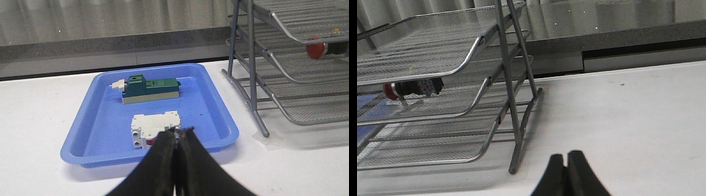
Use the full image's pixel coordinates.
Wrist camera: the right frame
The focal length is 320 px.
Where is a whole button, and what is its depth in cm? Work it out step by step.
Pixel: (414, 88)
Edges: (385, 92), (443, 86)
Span in the image = √((443 − 385)² + (92 − 86)²) = 58 px
Actual span ≈ 8.6 cm
Depth = focal length × actual span ÷ span in the image = 320 × 8.6 ÷ 58 = 47.4 cm
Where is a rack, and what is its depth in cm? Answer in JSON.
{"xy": [455, 72], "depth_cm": 38.3}
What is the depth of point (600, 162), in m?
0.447
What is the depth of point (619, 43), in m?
0.721
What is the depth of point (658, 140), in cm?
47.5
